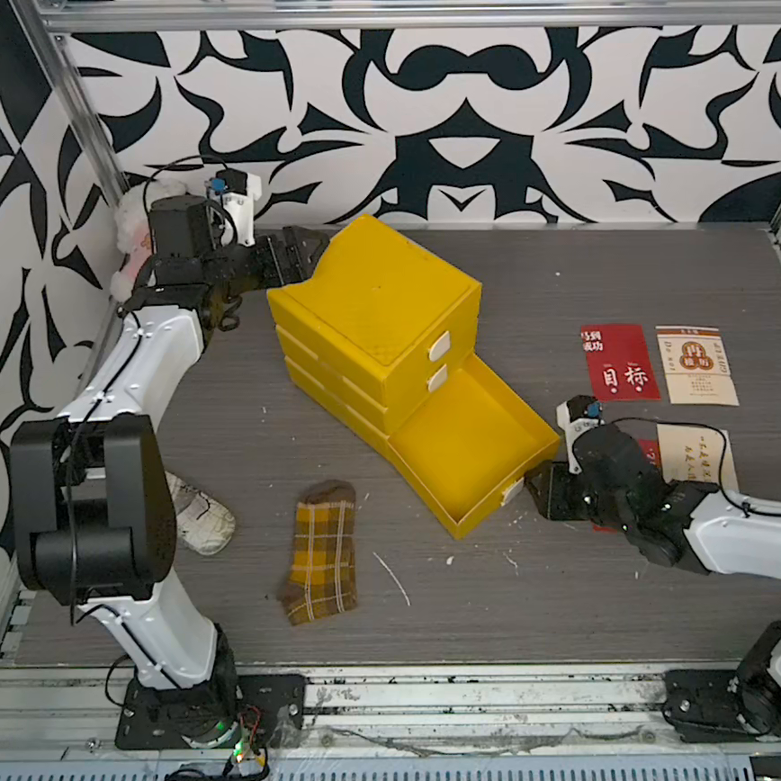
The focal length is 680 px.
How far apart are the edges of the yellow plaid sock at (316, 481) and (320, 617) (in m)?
0.169
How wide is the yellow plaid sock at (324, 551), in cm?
8.4
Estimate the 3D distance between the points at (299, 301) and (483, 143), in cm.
46.5
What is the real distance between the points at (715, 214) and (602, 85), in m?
0.361
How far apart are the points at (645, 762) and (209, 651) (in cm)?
47.5
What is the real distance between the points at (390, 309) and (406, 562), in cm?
32.4
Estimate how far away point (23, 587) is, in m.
0.478
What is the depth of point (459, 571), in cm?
85.7
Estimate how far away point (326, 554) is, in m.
0.858
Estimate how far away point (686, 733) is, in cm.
73.6
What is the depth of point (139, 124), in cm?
109.4
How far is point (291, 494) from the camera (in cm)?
91.9
